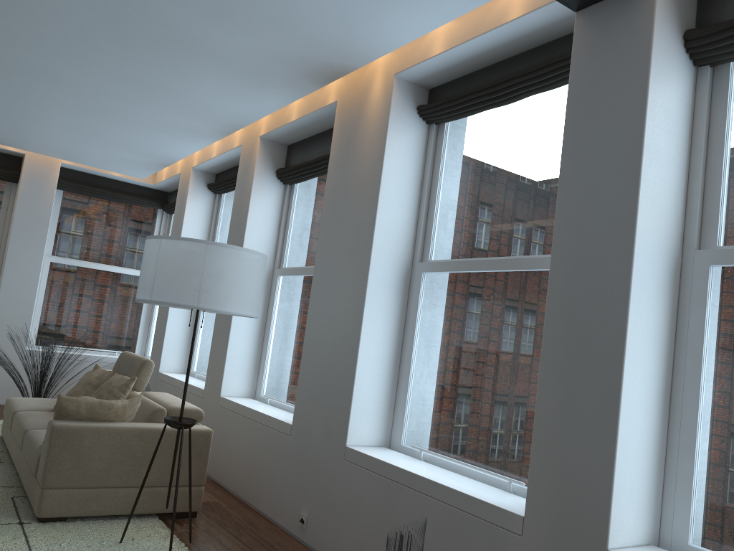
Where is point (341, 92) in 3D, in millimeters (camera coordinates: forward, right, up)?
(4578, -183, 1314)

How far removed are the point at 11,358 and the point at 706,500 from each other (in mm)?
7564

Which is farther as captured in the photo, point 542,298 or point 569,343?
point 542,298

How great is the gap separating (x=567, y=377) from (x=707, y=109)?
49.3 inches

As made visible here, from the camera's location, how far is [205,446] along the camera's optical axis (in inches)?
167

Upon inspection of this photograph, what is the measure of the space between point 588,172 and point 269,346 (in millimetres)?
3619

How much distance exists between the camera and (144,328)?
875 centimetres

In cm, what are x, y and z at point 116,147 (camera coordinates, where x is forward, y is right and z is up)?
(678, -267, 136)

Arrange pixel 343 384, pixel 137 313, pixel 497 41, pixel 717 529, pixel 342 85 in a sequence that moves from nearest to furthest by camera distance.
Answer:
pixel 717 529, pixel 497 41, pixel 343 384, pixel 342 85, pixel 137 313

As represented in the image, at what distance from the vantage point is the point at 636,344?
2.42 m

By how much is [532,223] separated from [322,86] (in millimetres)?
1856

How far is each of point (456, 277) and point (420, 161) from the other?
2.86 feet

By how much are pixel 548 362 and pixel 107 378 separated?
3927mm

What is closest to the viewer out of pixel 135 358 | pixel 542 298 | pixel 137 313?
pixel 542 298

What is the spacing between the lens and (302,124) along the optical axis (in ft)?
17.2

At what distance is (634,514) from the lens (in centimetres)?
241

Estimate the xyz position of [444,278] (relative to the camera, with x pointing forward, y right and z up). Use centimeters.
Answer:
(382, 47, -2)

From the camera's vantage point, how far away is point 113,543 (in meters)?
3.52

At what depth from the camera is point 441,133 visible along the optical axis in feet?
13.5

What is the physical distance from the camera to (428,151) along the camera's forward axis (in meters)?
4.16

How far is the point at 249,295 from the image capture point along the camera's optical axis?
3538 millimetres

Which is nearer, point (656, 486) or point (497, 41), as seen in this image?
point (656, 486)

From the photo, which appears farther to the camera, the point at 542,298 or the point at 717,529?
the point at 542,298
